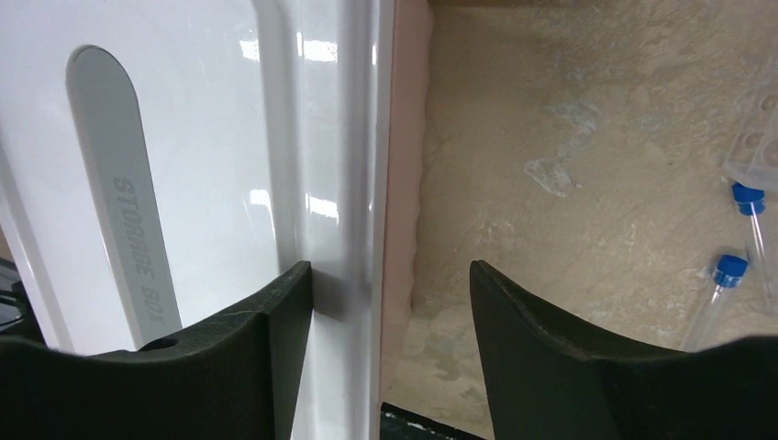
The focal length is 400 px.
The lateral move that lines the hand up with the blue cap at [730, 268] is 19.8 cm to the right.
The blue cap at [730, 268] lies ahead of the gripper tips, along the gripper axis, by 4.3 cm.
